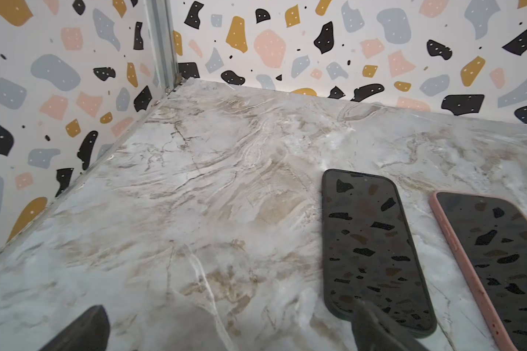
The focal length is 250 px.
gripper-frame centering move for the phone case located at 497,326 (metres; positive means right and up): 0.184, -0.072
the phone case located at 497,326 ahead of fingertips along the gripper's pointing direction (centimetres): 4.6
